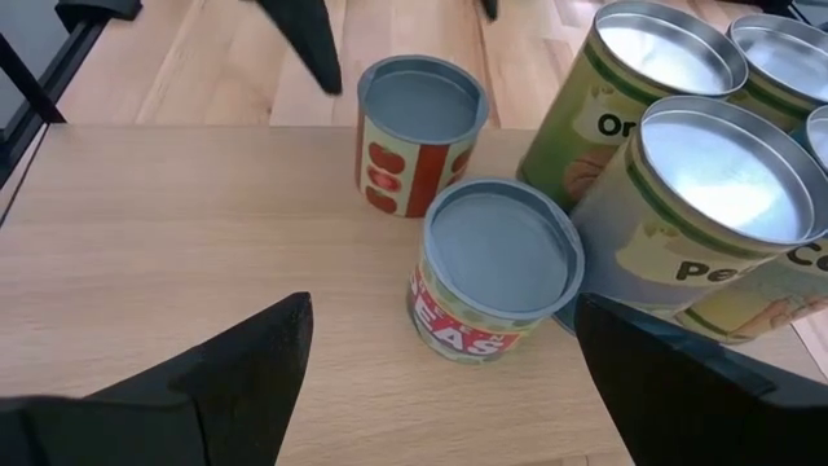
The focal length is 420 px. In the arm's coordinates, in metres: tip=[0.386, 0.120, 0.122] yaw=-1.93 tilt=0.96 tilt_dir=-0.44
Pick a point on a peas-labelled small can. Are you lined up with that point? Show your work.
Peas-labelled small can: at (498, 275)
Going straight down, the gripper lands at: (411, 391)
Offset right in the picture ≈ 0.028 m
Offset up in the picture ≈ 0.032 m
Picture right, in the arm's axes = (cos(yaw), sin(yaw)) = (cos(-1.93), sin(-1.93)) = (-0.352, -0.936)
Picture up, in the arm's axes = (-sin(yaw), cos(yaw)) = (0.936, -0.352)
Move = offset right * picture right + offset up * picture up = 0.028 * (-0.352, -0.936) + 0.032 * (0.936, -0.352) = (0.020, -0.037) m
New position = tip + move = (0.386, 0.120) + (0.020, -0.037) = (0.406, 0.083) m
Length of the move = sqrt(0.020^2 + (-0.037)^2) = 0.042 m
Lined up (within 0.02 m)? 0.042 >= 0.02, so no
